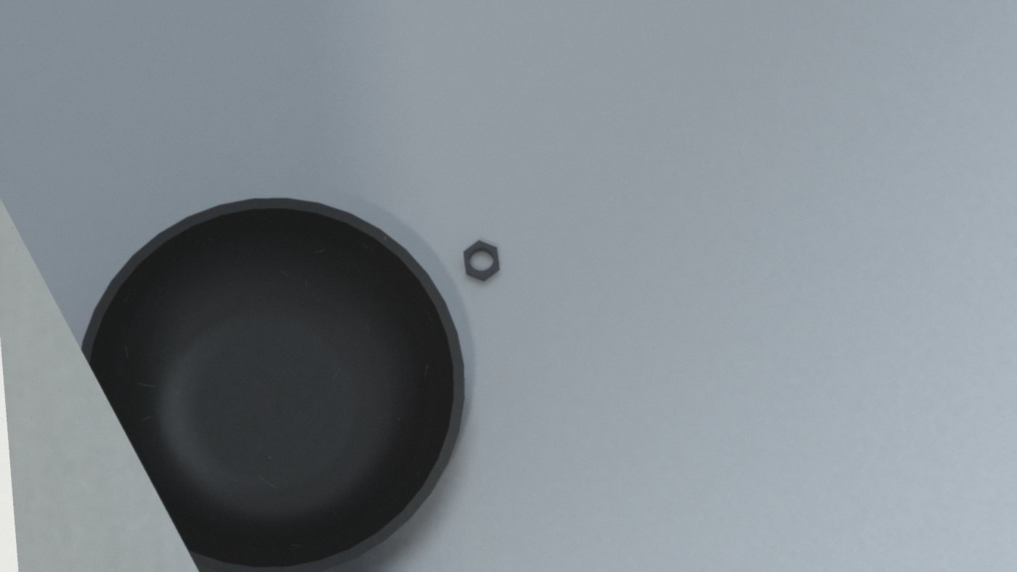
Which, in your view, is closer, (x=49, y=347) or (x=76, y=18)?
(x=49, y=347)

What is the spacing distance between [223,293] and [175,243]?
24mm

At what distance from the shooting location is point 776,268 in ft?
3.539

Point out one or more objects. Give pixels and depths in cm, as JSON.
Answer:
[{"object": "bowl", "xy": [280, 382], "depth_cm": 106.8}]

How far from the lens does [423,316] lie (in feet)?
3.456

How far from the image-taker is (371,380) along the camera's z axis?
42.03 inches

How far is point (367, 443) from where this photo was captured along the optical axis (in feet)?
3.489

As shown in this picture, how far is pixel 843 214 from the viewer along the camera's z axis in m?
1.082

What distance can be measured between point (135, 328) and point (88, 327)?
0.056 ft

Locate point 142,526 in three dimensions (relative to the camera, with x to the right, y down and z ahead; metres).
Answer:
(-0.078, 0.051, 0.808)

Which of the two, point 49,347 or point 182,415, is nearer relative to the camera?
point 49,347

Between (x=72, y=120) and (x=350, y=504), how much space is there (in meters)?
0.139

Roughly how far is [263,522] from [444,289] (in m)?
0.084

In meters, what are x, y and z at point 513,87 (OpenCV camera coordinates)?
(0.002, -0.057, 1.091)

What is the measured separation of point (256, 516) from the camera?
1.056 metres

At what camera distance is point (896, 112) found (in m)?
1.089

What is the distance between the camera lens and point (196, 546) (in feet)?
3.400
